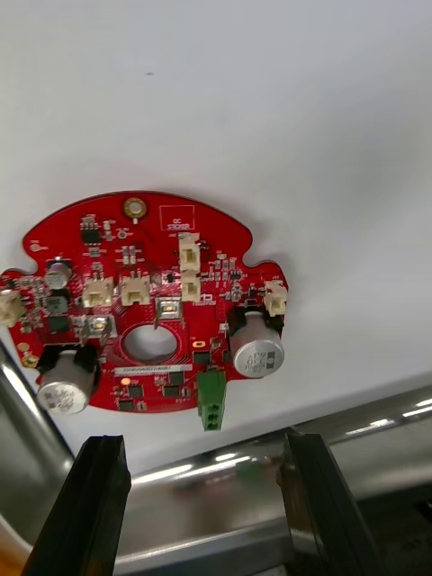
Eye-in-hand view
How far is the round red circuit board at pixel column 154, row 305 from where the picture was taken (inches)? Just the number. 4.5
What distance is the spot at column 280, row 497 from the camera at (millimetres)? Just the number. 139
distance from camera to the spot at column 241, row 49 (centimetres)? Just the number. 9.6
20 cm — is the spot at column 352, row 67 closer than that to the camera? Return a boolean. True
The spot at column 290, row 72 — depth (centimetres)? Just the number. 9.9
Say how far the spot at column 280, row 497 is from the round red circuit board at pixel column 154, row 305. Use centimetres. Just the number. 9.4
